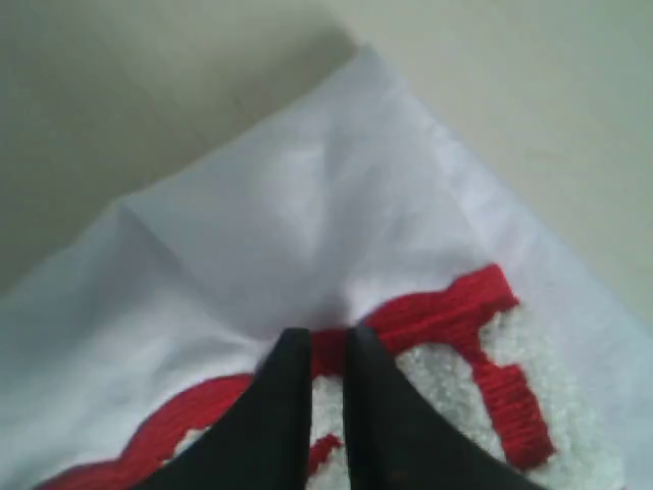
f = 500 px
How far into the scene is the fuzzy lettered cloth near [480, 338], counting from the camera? 13.7 centimeters.
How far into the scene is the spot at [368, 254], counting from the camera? 14.0 centimeters.
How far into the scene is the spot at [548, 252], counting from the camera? 14.6 centimeters.
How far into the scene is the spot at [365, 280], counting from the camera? 13.9 centimeters.
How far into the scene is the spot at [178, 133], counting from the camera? 16.2 centimeters.
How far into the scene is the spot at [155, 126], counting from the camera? 16.3 centimeters.
